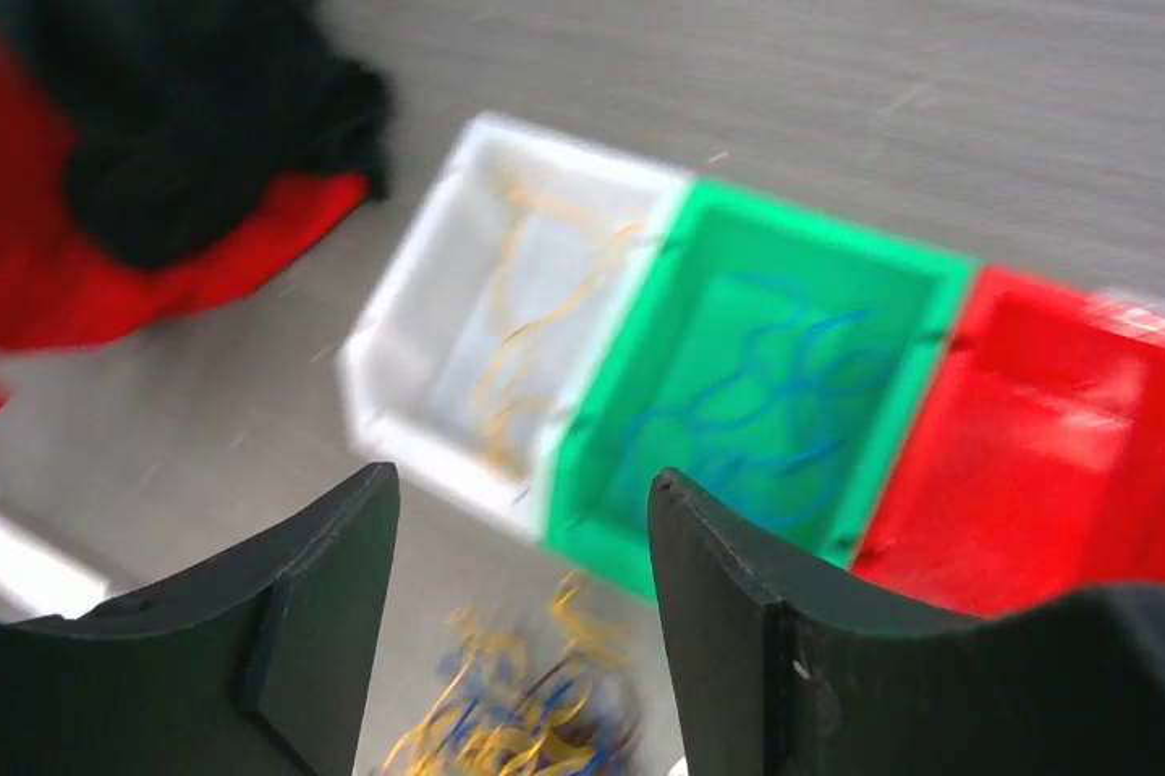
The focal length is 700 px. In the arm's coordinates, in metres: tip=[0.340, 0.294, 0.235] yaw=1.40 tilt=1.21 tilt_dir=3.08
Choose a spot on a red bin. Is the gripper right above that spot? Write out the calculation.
Red bin: at (1057, 492)
Going straight down, the gripper lands at: (645, 566)
Offset right in the picture ≈ 0.186 m
Offset up in the picture ≈ 0.027 m
Picture right, in the arm's axes = (cos(yaw), sin(yaw)) = (cos(1.40), sin(1.40)) = (0.170, 0.985)
Picture up, in the arm's axes = (-sin(yaw), cos(yaw)) = (-0.985, 0.170)
Move = offset right × picture right + offset up × picture up = 0.186 × (0.170, 0.985) + 0.027 × (-0.985, 0.170) = (0.005, 0.188) m
Target = tip + move = (0.340, 0.294) + (0.005, 0.188) = (0.345, 0.482) m
Length of the move = √(0.005² + 0.188²) = 0.188 m
Lined up (within 0.02 m)? 0.188 ≥ 0.02, so no
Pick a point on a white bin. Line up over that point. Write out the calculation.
White bin: at (481, 338)
Going straight down, the gripper lands at: (645, 566)
Offset right in the picture ≈ -0.088 m
Offset up in the picture ≈ 0.132 m
Picture right, in the arm's axes = (cos(yaw), sin(yaw)) = (cos(1.40), sin(1.40)) = (0.170, 0.985)
Picture up, in the arm's axes = (-sin(yaw), cos(yaw)) = (-0.985, 0.170)
Move = offset right × picture right + offset up × picture up = -0.088 × (0.170, 0.985) + 0.132 × (-0.985, 0.170) = (-0.145, -0.064) m
Target = tip + move = (0.340, 0.294) + (-0.145, -0.064) = (0.195, 0.230) m
Length of the move = √((-0.145)² + (-0.064)²) = 0.158 m
Already lined up (within 0.02 m)? 0.158 ≥ 0.02, so no
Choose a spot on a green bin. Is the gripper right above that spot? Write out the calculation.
Green bin: at (761, 380)
Going straight down, the gripper lands at: (645, 566)
Offset right in the picture ≈ 0.064 m
Offset up in the picture ≈ 0.091 m
Picture right, in the arm's axes = (cos(yaw), sin(yaw)) = (cos(1.40), sin(1.40)) = (0.170, 0.985)
Picture up, in the arm's axes = (-sin(yaw), cos(yaw)) = (-0.985, 0.170)
Move = offset right × picture right + offset up × picture up = 0.064 × (0.170, 0.985) + 0.091 × (-0.985, 0.170) = (-0.079, 0.079) m
Target = tip + move = (0.340, 0.294) + (-0.079, 0.079) = (0.261, 0.373) m
Length of the move = √((-0.079)² + 0.079²) = 0.112 m
Lined up (within 0.02 m)? 0.112 ≥ 0.02, so no
